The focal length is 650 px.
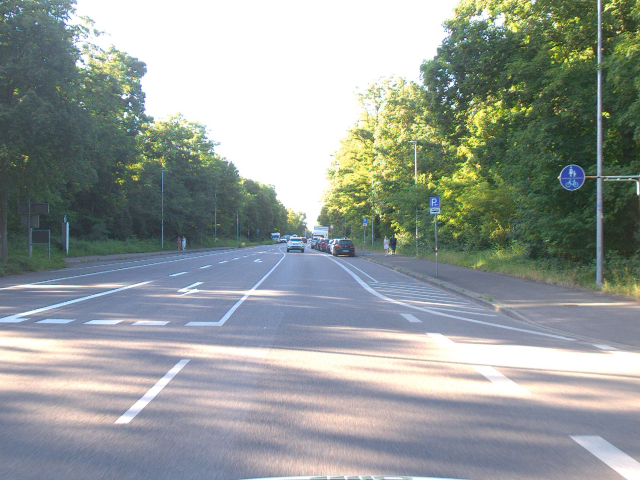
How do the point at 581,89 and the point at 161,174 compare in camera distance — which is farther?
the point at 161,174

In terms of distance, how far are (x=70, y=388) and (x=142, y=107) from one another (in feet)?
209

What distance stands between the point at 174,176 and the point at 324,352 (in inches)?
2818

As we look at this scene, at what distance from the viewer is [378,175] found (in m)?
65.6

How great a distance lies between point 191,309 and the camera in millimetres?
13781

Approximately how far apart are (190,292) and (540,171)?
1295 cm

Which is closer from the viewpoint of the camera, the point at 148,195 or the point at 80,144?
the point at 80,144

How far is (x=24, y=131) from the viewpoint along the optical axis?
91.0ft

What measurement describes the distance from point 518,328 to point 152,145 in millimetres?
72929

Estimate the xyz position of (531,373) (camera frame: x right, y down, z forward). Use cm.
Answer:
(251, 151, 764)

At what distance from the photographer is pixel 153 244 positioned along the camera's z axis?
70568mm

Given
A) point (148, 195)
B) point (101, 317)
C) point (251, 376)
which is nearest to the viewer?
point (251, 376)

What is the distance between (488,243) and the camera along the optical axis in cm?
3805

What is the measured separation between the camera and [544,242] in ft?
91.3

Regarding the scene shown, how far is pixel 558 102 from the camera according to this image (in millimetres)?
23737

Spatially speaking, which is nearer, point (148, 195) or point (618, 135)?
point (618, 135)

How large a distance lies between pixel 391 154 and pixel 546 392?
196 ft

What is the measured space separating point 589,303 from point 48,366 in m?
12.3

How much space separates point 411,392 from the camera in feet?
21.5

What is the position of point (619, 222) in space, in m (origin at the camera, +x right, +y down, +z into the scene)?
(11.10, -0.61, 23.81)

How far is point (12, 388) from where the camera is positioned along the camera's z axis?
6.49 m

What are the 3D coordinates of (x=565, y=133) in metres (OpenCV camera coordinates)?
(8.18, -3.41, 21.44)

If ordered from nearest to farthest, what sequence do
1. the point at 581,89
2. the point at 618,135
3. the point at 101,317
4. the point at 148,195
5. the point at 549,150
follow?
the point at 101,317 < the point at 581,89 < the point at 549,150 < the point at 618,135 < the point at 148,195
